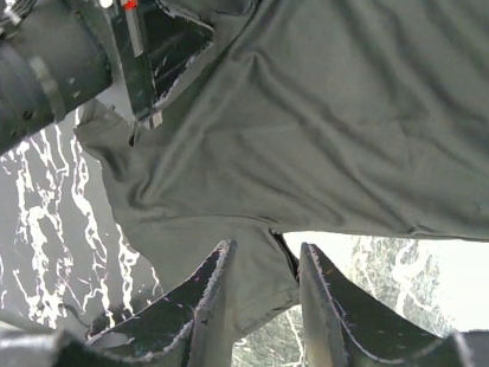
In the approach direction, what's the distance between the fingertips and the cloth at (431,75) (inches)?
7.4
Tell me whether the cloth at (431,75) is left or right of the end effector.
right
